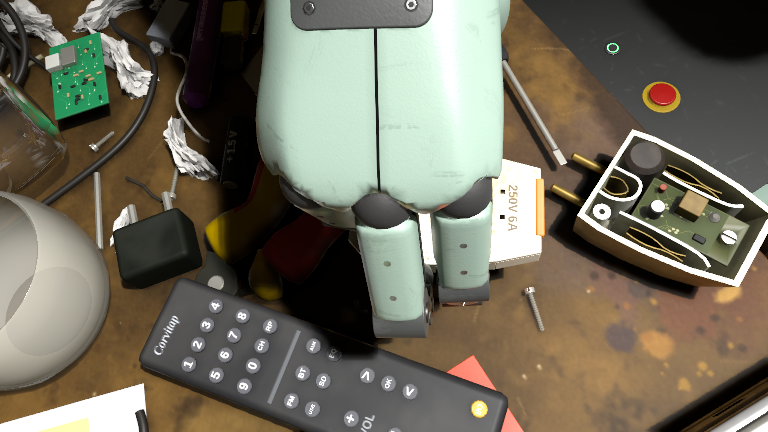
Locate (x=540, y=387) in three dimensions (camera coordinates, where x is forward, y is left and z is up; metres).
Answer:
(0.254, -0.065, -0.071)

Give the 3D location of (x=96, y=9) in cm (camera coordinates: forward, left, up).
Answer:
(35.5, 16.7, 12.0)

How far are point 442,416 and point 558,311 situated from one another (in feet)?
0.229

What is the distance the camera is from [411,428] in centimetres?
23.8

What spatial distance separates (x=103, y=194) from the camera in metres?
0.319

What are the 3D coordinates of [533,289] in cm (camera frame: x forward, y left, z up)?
(26.6, -6.5, -3.2)

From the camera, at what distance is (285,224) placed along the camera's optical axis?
298mm

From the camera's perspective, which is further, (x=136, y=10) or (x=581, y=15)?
(x=581, y=15)

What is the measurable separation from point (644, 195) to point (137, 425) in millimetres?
241

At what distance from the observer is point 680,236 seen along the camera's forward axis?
250 mm

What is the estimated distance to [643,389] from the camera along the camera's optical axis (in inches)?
9.80

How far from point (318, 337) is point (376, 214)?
0.372 feet

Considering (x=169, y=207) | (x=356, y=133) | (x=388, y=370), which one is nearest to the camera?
(x=356, y=133)

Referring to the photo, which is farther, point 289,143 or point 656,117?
point 656,117

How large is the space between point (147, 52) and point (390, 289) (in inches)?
9.70

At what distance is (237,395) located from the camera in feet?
0.815

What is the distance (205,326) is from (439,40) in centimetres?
16.9

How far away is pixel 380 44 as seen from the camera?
14.4 cm

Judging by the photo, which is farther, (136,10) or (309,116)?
(136,10)

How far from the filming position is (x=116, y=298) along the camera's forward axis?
0.968ft

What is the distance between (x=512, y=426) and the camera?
24.9 cm

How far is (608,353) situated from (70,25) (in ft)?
1.145

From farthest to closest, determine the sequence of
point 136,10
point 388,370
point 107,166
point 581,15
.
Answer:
point 581,15
point 136,10
point 107,166
point 388,370
